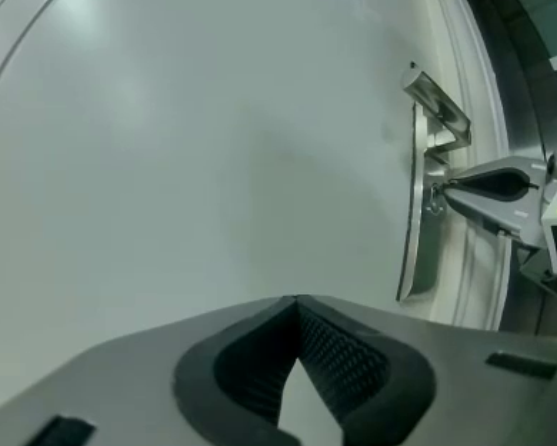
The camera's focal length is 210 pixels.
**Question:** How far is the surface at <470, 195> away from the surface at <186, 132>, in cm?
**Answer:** 27.4 centimeters

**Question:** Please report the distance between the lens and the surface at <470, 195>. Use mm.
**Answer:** 175 millimeters

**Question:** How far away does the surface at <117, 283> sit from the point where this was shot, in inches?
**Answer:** 5.2 inches

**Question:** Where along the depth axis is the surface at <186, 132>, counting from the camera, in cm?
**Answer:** 14.3 centimeters

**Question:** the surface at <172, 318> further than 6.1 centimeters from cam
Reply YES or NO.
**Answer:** YES

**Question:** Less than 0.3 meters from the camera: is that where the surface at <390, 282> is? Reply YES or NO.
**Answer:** YES

